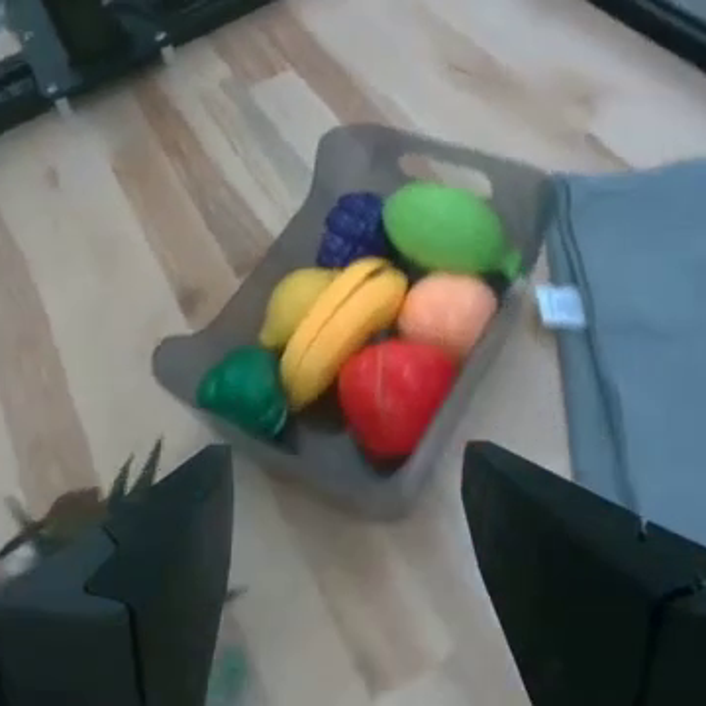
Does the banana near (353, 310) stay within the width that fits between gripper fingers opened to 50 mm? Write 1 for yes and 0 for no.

1

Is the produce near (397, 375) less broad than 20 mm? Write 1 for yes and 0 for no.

0

